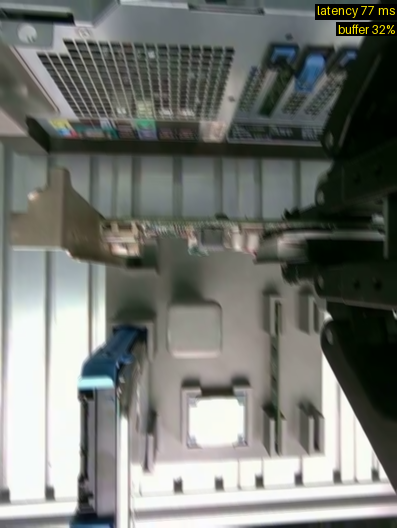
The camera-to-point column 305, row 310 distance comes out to 0.31 metres.
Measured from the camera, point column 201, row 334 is 0.17 metres away.
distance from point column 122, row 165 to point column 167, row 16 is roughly 0.17 metres
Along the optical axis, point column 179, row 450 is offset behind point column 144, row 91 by 0.09 metres.
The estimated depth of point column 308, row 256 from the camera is 0.12 metres.
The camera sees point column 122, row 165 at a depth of 0.31 metres.
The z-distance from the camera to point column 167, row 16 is 0.15 metres.
